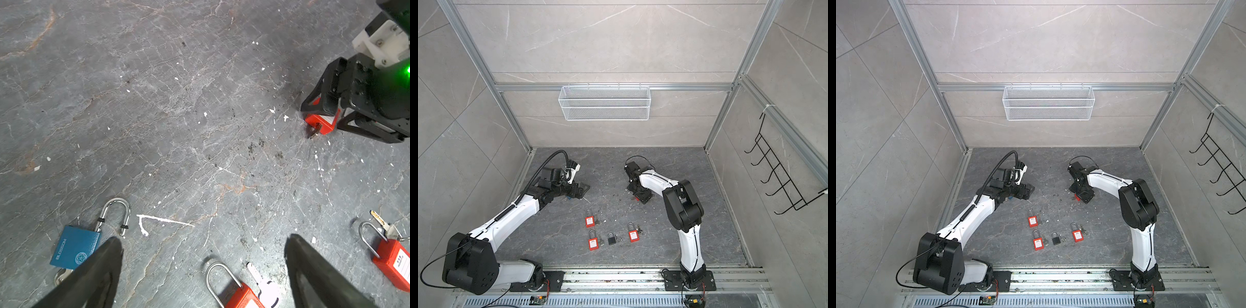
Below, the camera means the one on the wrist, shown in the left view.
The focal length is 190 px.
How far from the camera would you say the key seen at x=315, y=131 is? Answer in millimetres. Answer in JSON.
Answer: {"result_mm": 313}
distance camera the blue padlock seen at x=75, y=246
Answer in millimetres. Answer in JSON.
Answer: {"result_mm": 203}
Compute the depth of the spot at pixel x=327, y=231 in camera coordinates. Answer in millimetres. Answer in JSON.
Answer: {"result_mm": 276}
